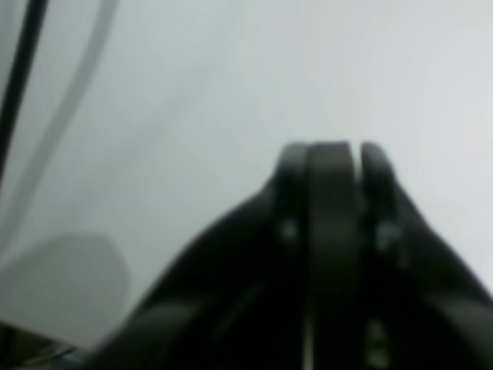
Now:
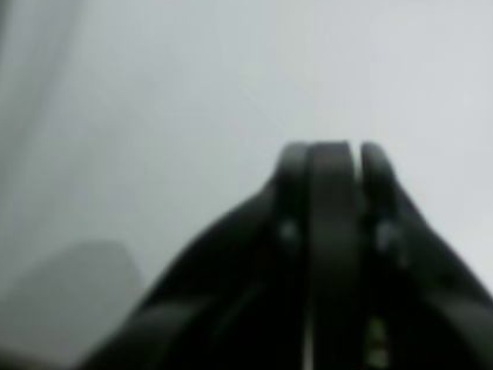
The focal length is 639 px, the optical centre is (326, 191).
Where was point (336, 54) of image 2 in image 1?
[364, 59]
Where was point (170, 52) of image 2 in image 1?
[202, 53]
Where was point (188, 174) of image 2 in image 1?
[217, 173]
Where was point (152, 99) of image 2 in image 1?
[183, 99]
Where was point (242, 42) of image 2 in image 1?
[273, 46]
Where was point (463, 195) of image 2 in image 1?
[487, 201]
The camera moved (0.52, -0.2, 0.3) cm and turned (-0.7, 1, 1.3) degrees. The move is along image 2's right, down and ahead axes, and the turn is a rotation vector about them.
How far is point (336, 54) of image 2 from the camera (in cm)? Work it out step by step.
Same point in image 1: (364, 59)
Lens distortion: small
Without the rotation = (364, 59) rotated by (0.7, -1, -1.3) degrees = (350, 50)
Parallax in x = 350 - 336 = 14 px
Pixels from centre = 350 - 326 = 24 px
Depth = (focal length * move right - pixels from centre * move ahead) / parallax = (639 * 0.52 - 24 * 0.3) / 14 = (332.28 - 7.2) / 14 = 325.08 / 14 = 23.2 cm
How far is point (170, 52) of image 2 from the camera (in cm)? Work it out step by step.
Same point in image 1: (202, 53)
Lens distortion: small
Without the rotation = (202, 53) rotated by (0.7, -1, -1.3) degrees = (187, 47)
Parallax in x = 187 - 170 = 17 px
Pixels from centre = 187 - 326 = -139 px
Depth = (focal length * move right - pixels from centre * move ahead) / parallax = (639 * 0.52 - (-139) * 0.3) / 17 = (332.28 - (-41.7)) / 17 = 373.98 / 17 = 22.0 cm
